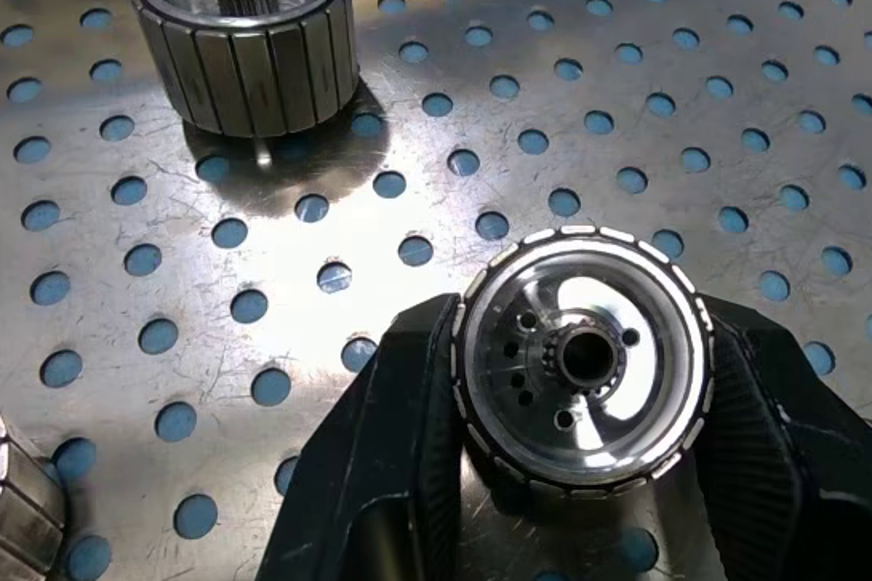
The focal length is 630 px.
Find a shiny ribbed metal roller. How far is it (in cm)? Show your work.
Location: (583, 357)
Edges: (582, 226), (582, 496)
Size in pixels = 496 - 226 = 270 px
Actual size ~ 3.7 cm
Distance from the camera = focal length * actual size / size in pixels = 630 * 3.7 / 270 = 8.6 cm
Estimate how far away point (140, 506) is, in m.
0.092
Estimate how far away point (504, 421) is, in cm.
8.4
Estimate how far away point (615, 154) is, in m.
0.129
